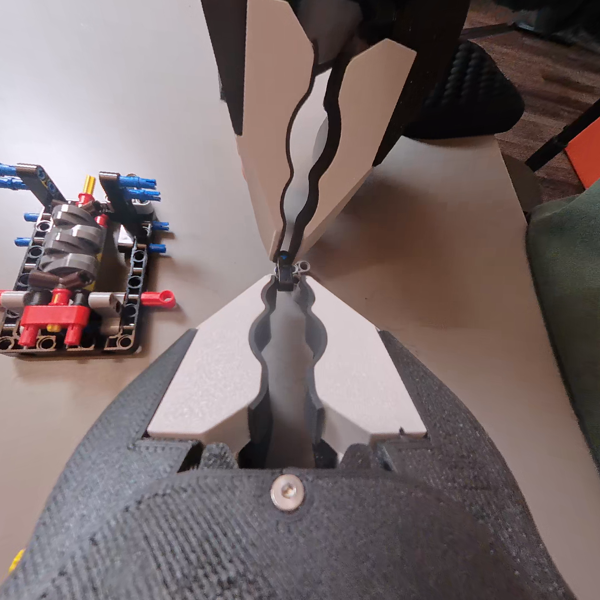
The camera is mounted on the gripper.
[INFO] farther one between pixel [2, 547] and pixel [523, 530]: pixel [2, 547]
[INFO] range to pixel [371, 423]: 0.066 m
[INFO] depth to pixel [426, 177]: 0.244 m
[INFO] pixel [34, 258] distance to camera: 0.135 m
[INFO] nearer to lens (pixel [69, 135] / pixel [25, 356]): pixel [25, 356]
[INFO] true distance pixel [25, 356] to pixel [371, 423]: 0.154 m
